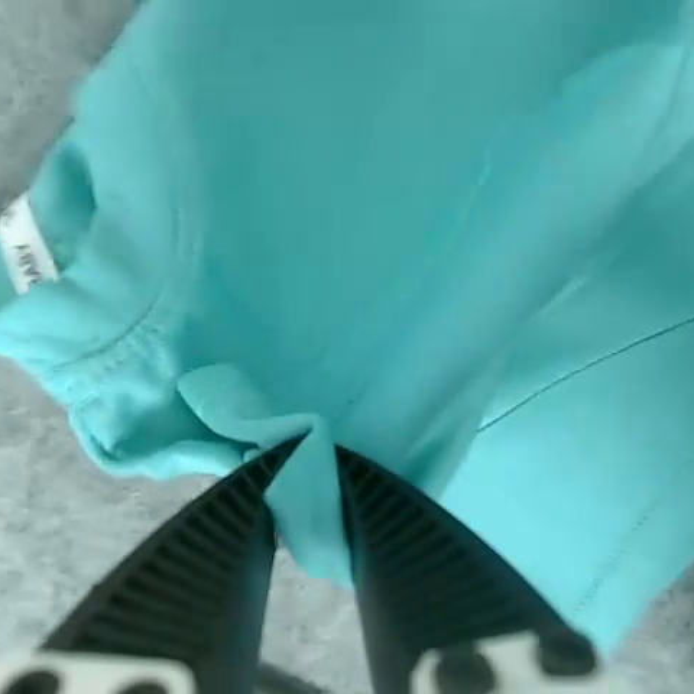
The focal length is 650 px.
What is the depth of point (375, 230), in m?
0.165
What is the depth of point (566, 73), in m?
0.154
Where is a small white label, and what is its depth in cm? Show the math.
Position in the image: (26, 242)
Endpoints: (2, 251), (41, 236)
Size in pixels = sqrt((41 - 2)^2 + (251 - 236)^2) = 42 px
Real size ≈ 1.0 cm
Depth = focal length * real size / size in pixels = 650 * 1.0 / 42 = 15.5 cm
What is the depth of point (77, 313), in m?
0.154
